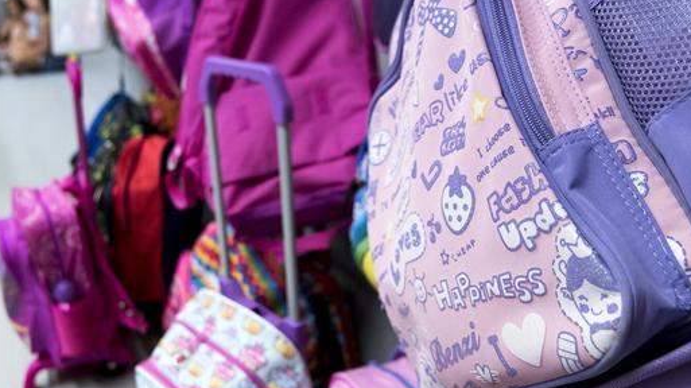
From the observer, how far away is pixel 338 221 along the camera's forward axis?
107 cm

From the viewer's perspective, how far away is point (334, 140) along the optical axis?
98 centimetres

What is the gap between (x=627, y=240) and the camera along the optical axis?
1.27 feet

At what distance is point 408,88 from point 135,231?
102 cm

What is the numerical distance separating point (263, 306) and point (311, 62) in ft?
1.30

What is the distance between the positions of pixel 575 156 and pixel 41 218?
1.17m

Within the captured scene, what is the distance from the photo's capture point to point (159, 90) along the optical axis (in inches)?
65.1

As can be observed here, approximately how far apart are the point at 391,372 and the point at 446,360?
13.0 inches

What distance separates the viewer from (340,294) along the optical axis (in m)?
1.18

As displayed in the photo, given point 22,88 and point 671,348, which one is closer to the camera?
point 671,348

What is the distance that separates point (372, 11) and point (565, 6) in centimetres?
63

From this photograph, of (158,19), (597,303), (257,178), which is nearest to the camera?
(597,303)

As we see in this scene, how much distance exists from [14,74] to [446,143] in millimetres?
5499

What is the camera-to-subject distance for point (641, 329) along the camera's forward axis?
37 centimetres

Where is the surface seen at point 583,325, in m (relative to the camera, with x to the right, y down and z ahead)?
(0.13, 0.08, 0.38)

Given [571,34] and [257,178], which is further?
[257,178]

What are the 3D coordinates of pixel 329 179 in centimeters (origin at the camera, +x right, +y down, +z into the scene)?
(-3, -2, 96)

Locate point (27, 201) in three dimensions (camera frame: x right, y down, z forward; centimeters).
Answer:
(-69, 2, 132)

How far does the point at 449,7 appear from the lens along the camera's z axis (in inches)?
20.8

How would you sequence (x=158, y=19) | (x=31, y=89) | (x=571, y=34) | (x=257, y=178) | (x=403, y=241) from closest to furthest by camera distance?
1. (x=571, y=34)
2. (x=403, y=241)
3. (x=257, y=178)
4. (x=158, y=19)
5. (x=31, y=89)

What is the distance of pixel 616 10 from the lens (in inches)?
17.4

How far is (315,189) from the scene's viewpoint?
3.16ft

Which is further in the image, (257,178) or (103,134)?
(103,134)
